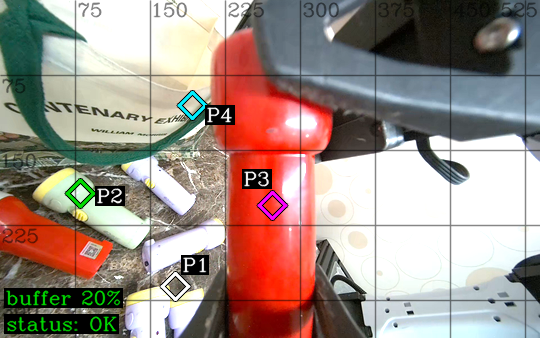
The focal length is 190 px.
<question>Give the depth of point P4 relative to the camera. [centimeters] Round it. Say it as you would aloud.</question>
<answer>Twenty-two centimetres.</answer>
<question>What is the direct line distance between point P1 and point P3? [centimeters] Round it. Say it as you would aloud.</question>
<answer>Thirty centimetres.</answer>
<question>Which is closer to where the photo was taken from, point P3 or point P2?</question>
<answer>Point P3.</answer>
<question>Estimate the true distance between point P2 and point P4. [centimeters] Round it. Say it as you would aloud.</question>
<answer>Seventeen centimetres.</answer>
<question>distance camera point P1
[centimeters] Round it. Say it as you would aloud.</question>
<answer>Twenty-eight centimetres.</answer>
